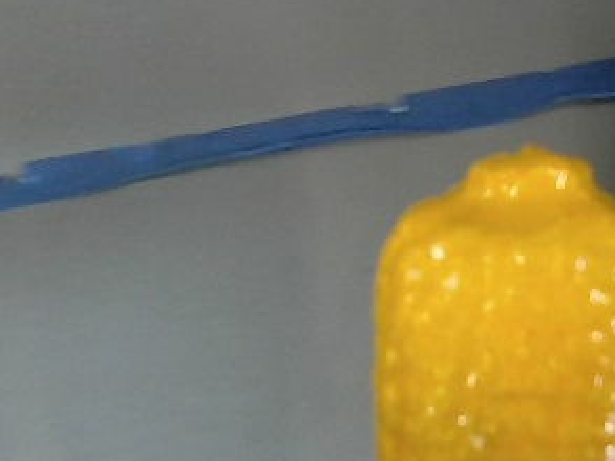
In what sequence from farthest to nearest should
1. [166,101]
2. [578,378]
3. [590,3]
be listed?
1. [166,101]
2. [590,3]
3. [578,378]

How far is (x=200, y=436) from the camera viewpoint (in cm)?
22.5

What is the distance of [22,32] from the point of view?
22.5 centimetres

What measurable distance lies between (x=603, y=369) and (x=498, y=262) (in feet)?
0.060

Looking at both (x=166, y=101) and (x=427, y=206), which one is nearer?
(x=427, y=206)

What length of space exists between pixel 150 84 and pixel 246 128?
23mm

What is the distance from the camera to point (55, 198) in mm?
227

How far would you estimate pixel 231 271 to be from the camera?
8.66 inches

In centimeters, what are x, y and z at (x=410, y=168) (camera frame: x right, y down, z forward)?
(2.2, -1.3, 20.9)

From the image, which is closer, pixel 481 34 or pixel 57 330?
pixel 481 34

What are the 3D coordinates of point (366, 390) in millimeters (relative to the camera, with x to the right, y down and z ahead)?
(13, 36, 216)

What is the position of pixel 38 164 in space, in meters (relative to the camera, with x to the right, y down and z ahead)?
(-0.059, -0.015, 0.227)

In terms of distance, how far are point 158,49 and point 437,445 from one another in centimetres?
12.9

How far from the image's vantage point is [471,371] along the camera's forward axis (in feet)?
0.385

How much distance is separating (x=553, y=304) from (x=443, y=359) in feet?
0.050

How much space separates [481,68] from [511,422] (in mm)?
106

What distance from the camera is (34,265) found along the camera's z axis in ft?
0.754

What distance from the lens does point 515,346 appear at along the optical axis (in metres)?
0.116

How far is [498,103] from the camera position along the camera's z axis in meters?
0.203

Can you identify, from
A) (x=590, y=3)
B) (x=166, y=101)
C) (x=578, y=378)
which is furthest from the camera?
(x=166, y=101)

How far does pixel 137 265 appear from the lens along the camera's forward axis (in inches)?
8.84
